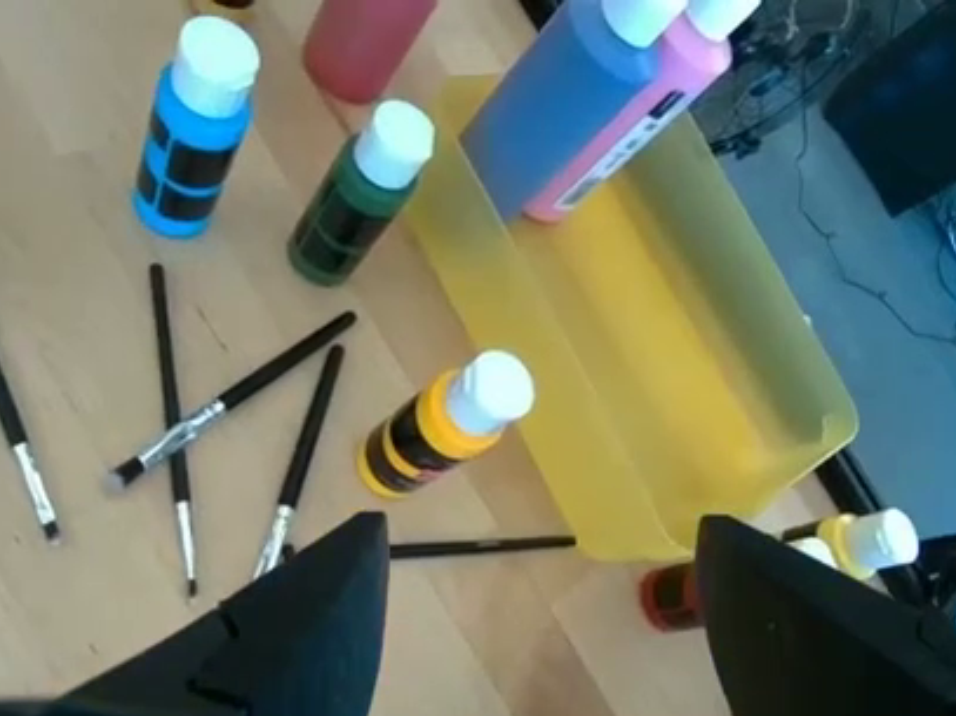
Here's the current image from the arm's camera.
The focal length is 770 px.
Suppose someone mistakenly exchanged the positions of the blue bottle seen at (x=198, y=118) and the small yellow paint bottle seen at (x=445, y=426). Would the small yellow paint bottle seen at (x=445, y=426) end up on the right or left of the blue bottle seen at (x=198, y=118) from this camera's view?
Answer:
left
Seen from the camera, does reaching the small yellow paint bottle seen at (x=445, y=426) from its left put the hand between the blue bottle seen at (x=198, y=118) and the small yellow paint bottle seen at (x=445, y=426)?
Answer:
yes
